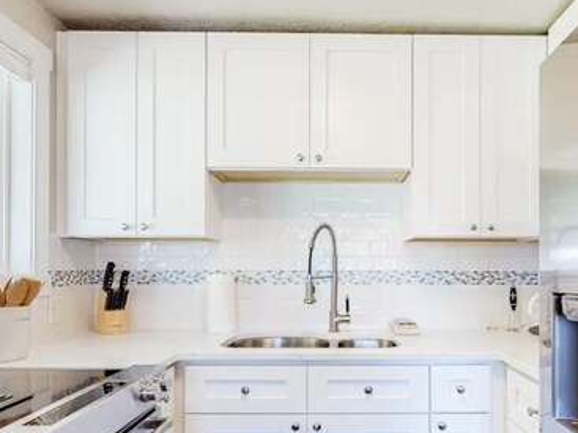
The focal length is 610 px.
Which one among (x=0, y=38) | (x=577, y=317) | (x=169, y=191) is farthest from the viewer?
(x=169, y=191)

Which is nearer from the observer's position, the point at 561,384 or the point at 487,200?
the point at 561,384

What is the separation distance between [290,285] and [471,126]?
1.02 metres

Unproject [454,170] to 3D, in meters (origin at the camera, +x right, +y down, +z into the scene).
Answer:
(0.66, -0.18, 2.56)

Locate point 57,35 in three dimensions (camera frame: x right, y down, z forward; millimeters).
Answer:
(-947, -738, 2498)

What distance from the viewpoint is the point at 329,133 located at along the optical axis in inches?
99.7

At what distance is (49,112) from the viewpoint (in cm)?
243

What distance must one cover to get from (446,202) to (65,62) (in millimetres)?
1651

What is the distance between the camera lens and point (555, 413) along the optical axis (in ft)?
5.15

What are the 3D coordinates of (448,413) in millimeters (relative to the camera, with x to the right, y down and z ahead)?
(554, 690, 2156)

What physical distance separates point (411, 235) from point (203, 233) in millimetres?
870

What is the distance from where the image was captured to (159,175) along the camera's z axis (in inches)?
97.4

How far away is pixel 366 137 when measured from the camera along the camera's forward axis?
254 cm

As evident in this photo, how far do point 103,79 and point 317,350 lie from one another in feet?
4.54

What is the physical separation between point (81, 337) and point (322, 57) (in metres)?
1.53

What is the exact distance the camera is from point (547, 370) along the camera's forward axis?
159 cm

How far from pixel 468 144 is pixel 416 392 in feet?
3.40

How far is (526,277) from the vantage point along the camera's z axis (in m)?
2.85

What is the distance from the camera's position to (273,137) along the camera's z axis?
251 centimetres

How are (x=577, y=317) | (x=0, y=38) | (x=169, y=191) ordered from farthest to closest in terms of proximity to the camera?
1. (x=169, y=191)
2. (x=0, y=38)
3. (x=577, y=317)

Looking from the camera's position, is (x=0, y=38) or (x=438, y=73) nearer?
(x=0, y=38)

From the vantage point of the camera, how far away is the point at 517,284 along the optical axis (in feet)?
9.36

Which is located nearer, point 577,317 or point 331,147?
point 577,317
